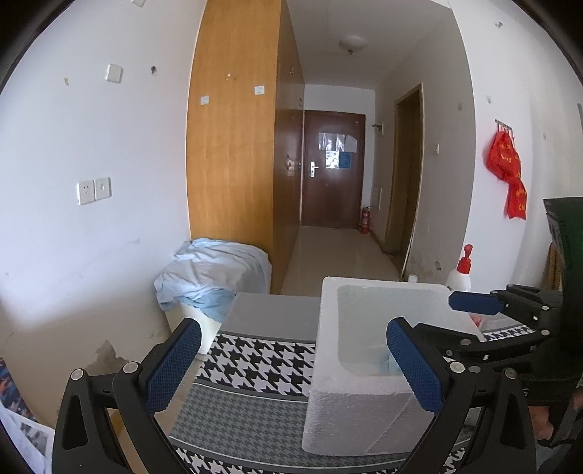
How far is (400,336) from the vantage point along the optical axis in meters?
0.09

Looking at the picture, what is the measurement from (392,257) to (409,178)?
102.6 centimetres

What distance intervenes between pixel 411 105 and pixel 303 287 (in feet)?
7.71

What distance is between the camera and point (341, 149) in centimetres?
338.4

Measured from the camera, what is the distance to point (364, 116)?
10.223ft

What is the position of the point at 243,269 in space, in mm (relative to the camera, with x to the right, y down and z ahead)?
(-264, 86, 1169)

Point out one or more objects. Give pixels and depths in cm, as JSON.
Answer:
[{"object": "foam box", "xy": [350, 405], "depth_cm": 13.1}]

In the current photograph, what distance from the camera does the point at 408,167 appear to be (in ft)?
7.69

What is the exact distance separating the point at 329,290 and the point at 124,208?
3.289ft

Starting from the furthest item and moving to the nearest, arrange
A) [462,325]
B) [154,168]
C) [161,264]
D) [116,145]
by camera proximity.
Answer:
[161,264] → [154,168] → [116,145] → [462,325]

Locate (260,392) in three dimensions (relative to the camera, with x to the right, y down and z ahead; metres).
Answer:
(-0.049, 0.203, 0.283)

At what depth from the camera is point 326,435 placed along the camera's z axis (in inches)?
6.13

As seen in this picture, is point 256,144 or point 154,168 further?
point 256,144

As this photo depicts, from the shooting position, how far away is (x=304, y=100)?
311.2 centimetres

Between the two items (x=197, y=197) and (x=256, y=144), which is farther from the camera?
(x=197, y=197)

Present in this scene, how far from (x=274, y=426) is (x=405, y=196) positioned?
2.83 metres

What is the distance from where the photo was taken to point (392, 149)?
2.48m

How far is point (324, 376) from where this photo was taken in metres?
0.14
